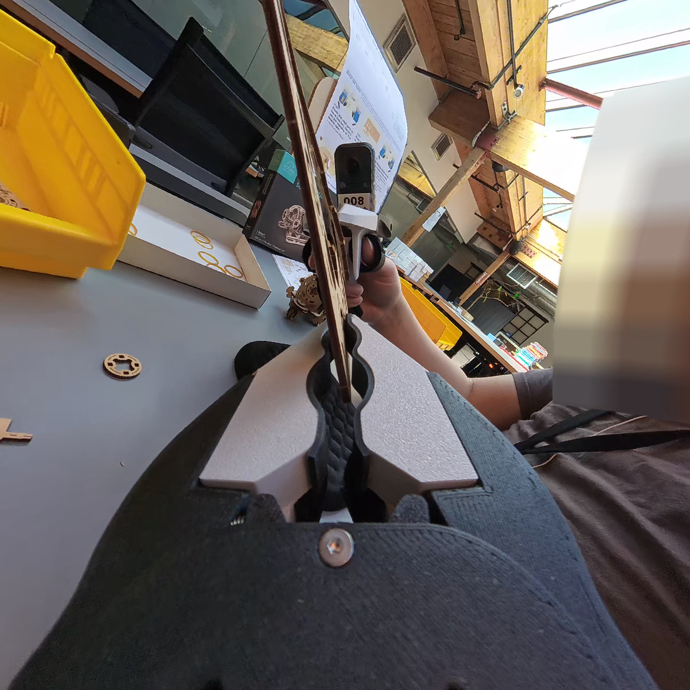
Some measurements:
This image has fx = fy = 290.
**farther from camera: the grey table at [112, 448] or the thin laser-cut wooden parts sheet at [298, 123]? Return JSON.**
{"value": "grey table"}

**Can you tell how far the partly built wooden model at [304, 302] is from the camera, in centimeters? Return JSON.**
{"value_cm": 43.9}

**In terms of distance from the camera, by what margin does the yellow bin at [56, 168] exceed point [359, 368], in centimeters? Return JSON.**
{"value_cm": 16.7}

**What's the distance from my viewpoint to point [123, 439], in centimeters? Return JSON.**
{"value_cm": 17.1}

